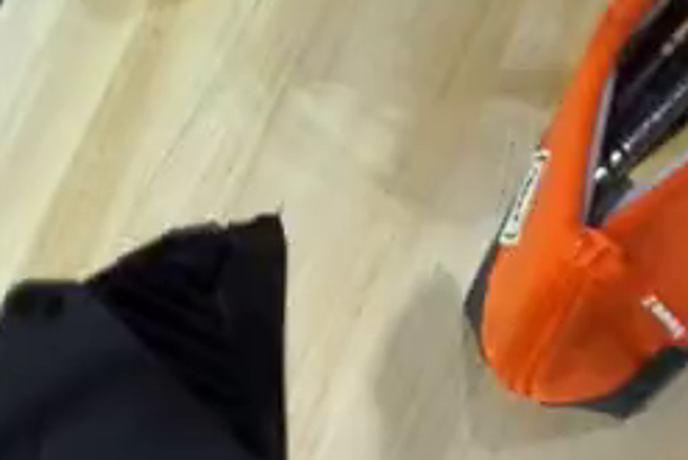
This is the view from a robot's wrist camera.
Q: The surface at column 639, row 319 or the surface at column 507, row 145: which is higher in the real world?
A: It's the surface at column 639, row 319.
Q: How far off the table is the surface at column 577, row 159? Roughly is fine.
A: It's 101 mm up.
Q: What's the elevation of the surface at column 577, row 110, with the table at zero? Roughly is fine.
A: It's 100 mm up.
